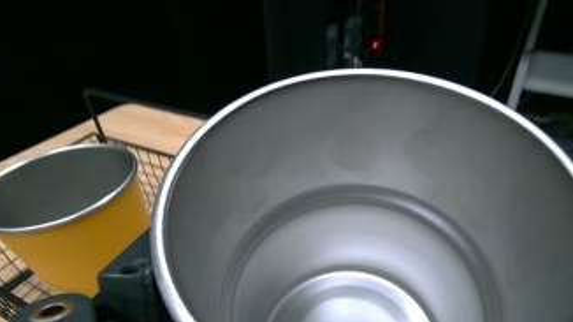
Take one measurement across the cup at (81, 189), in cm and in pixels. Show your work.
Real size ≈ 8.5 cm
Opposite edges: (22, 259), (118, 147)
Size in pixels = √((118 - 22)² + (259 - 147)²) = 148 px
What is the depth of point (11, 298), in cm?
19.6
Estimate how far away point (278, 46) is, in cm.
129.8
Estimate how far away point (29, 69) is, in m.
0.861
